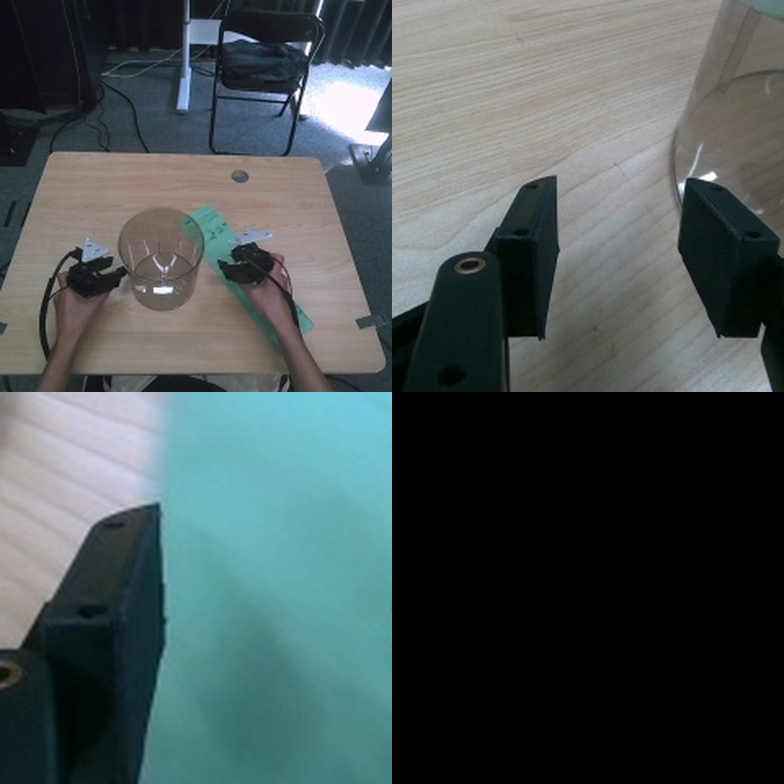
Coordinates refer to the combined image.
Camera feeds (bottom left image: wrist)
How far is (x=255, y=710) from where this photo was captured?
0.131 m

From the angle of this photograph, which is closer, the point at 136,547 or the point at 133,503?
the point at 136,547

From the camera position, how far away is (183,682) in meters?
0.133

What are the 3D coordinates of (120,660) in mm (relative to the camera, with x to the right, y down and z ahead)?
(-8, 8, 75)

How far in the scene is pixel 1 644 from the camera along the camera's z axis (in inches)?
5.34

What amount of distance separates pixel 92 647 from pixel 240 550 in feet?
0.242

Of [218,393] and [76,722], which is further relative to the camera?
[218,393]

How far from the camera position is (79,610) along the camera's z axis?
75 mm

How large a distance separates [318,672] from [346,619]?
0.041ft

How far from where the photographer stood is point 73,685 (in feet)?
0.246

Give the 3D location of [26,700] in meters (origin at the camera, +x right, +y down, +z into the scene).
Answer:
(-0.016, 0.010, 0.066)

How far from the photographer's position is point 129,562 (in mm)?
85

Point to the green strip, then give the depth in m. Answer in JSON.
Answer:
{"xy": [371, 440], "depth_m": 0.152}

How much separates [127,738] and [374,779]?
0.066m

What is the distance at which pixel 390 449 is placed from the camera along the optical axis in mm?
151

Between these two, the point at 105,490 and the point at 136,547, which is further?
the point at 105,490

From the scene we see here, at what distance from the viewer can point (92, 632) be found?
2.86 inches
